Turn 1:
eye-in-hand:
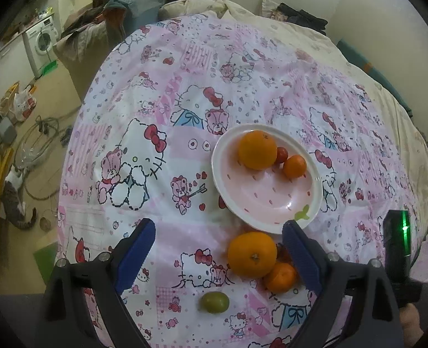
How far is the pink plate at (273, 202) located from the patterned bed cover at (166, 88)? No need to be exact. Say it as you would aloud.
two hundred ninety-three millimetres

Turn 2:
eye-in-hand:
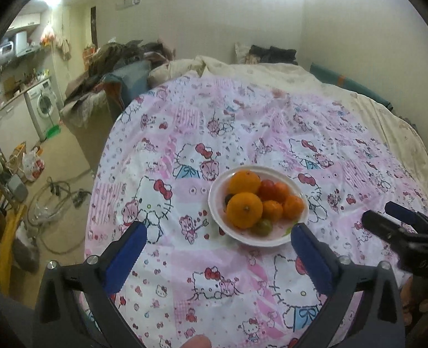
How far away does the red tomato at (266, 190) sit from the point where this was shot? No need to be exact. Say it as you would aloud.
three hundred eight millimetres

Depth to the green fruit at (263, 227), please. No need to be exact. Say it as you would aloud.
two hundred seventy-two millimetres

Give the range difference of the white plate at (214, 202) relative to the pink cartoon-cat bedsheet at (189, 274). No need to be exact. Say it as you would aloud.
ninety-four millimetres

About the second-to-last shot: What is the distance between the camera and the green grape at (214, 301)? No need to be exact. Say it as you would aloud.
one hundred fifty-three millimetres

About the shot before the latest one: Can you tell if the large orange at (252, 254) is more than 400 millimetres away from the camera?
no

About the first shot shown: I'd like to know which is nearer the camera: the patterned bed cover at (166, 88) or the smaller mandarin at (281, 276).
the smaller mandarin

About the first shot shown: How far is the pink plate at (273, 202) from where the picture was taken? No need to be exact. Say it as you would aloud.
two hundred fifty-seven millimetres

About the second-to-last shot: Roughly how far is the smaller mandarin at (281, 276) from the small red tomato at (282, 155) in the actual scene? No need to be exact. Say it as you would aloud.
one hundred ninety-three millimetres

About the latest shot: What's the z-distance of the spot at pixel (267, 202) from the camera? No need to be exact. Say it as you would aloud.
two hundred ninety-six millimetres

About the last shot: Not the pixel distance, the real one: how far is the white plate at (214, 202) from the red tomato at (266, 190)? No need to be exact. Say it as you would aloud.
ninety-nine millimetres

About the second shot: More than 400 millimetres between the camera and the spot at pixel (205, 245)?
no

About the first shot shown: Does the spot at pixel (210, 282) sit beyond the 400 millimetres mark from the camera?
no

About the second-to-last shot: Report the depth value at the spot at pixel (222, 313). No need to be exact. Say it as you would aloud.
one hundred sixty millimetres

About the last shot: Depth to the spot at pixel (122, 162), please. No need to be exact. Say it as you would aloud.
three hundred eighty-five millimetres

